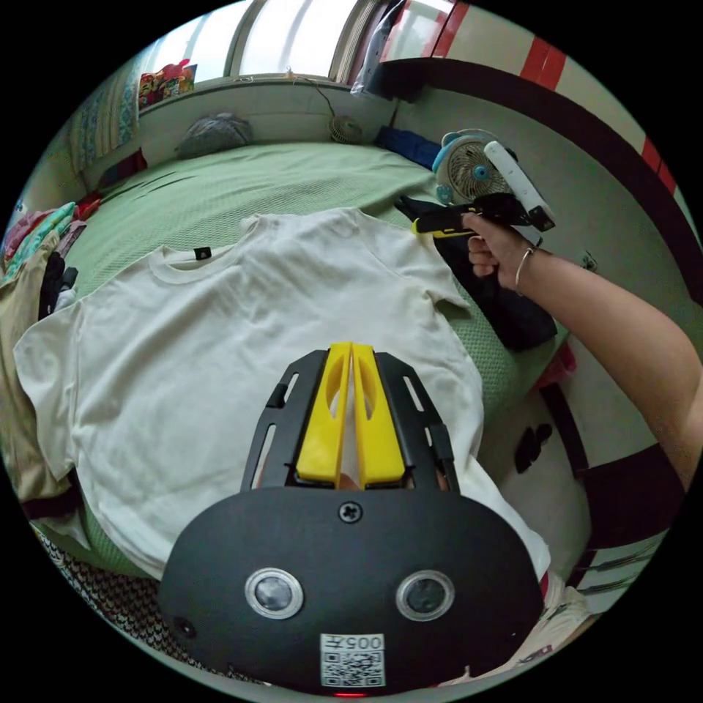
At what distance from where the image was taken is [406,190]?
1.569 feet

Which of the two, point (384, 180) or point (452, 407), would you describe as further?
point (384, 180)

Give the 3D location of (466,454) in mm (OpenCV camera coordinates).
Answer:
(132, 115, 208)

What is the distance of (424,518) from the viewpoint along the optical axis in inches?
1.76

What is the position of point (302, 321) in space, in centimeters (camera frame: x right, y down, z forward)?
(-6.3, -4.2, 23.4)

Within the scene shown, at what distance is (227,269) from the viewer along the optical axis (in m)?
0.23

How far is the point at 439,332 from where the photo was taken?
0.28m

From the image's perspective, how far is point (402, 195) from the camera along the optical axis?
1.444 feet

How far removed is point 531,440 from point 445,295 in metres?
1.20

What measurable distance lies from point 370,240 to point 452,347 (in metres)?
0.23

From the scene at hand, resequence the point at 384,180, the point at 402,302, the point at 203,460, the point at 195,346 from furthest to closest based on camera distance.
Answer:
the point at 384,180, the point at 402,302, the point at 195,346, the point at 203,460

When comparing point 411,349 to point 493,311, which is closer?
point 411,349

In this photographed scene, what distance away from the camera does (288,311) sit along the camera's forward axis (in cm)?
23.4

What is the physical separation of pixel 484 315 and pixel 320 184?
0.52 metres

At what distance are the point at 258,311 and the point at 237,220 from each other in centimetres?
24.5

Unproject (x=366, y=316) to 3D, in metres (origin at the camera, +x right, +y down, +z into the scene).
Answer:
(0.014, -0.053, 0.262)

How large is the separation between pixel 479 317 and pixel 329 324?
0.26m

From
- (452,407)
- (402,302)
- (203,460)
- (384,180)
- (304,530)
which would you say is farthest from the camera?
(384,180)

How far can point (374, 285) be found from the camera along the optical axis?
0.29 meters

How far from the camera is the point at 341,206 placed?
1.258ft

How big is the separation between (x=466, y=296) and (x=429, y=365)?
176 millimetres

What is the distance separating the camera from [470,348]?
0.932 ft
